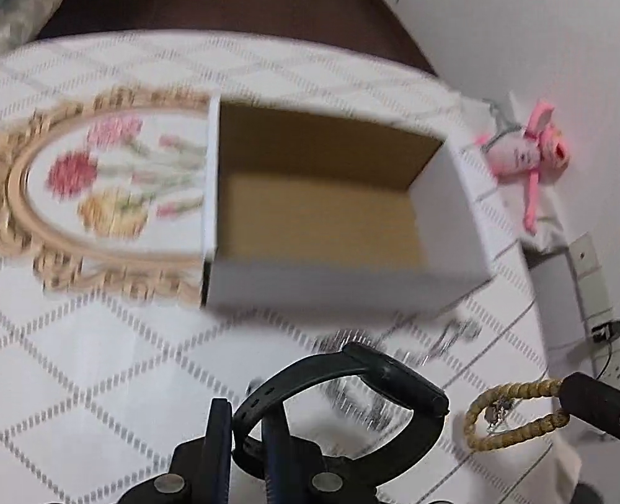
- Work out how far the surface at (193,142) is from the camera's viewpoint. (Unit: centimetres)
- 29.8 cm.
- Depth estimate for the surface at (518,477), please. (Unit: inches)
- 9.6 in.
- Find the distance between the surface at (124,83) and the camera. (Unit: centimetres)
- 31.5 cm.
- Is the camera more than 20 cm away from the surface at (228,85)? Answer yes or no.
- Yes.
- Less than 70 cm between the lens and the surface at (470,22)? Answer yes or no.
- No.
